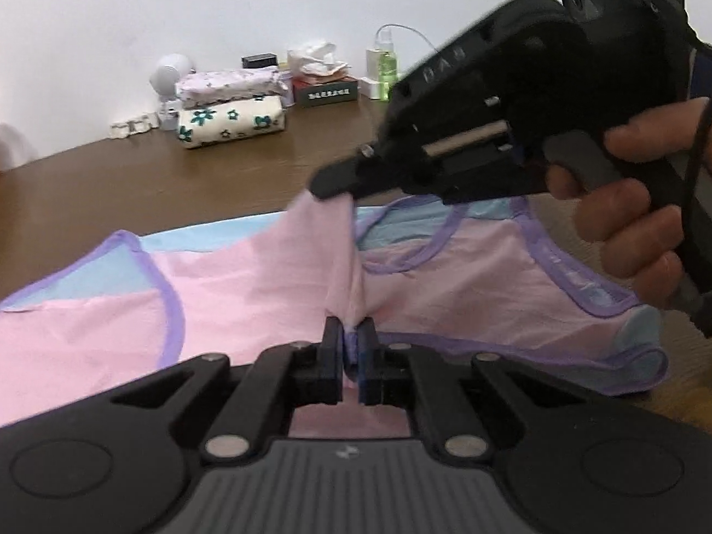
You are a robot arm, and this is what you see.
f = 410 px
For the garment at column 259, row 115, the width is 5.3 centimetres.
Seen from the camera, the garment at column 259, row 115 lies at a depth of 53.4 centimetres.
